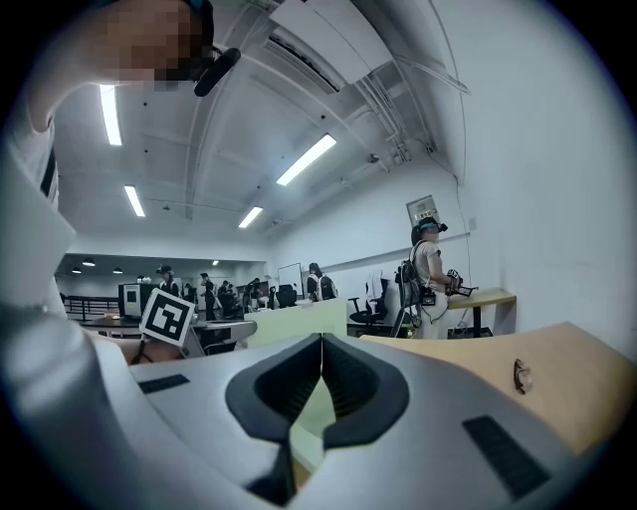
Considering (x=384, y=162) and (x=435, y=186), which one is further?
(x=384, y=162)

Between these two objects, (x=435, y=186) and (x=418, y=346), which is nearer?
(x=418, y=346)

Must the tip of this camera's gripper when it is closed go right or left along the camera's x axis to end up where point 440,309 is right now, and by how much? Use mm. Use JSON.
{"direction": "right", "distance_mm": 986}

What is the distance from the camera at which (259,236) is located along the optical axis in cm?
536.1

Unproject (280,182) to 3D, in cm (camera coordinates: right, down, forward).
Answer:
(-70.3, -131.9, 242.1)

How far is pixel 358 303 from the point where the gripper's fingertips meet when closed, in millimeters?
3172

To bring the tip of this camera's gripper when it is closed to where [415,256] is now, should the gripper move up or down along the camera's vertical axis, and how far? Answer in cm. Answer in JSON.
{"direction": "up", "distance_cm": 6.6}

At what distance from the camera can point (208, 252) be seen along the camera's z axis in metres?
4.290

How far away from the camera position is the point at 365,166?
2467 mm

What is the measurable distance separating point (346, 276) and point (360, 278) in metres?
0.340

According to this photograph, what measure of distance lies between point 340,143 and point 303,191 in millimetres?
1560

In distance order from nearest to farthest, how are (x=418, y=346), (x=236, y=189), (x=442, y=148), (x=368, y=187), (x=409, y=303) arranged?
(x=418, y=346)
(x=409, y=303)
(x=442, y=148)
(x=368, y=187)
(x=236, y=189)

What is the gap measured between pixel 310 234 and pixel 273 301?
2.020 metres

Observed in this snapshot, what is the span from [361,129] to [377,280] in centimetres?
259.5

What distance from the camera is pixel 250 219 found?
11.798ft

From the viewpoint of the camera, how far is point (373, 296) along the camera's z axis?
2612 mm

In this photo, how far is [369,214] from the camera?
2.869 metres

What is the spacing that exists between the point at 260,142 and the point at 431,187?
3.034 m

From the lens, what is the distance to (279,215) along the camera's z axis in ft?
14.657

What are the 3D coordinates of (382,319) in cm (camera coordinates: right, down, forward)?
(105.4, 103.6, 233.0)

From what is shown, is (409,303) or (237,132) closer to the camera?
(409,303)

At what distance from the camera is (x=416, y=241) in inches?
50.22

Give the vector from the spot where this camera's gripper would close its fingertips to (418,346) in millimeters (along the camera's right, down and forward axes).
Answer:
(455, 349, 448)

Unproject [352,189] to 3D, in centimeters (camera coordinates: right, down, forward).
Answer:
(72.4, -152.1, 313.3)

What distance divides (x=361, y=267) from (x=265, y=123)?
10.236 ft

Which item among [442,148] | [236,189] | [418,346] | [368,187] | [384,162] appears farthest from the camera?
[236,189]

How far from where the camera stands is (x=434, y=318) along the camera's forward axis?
3.309 feet
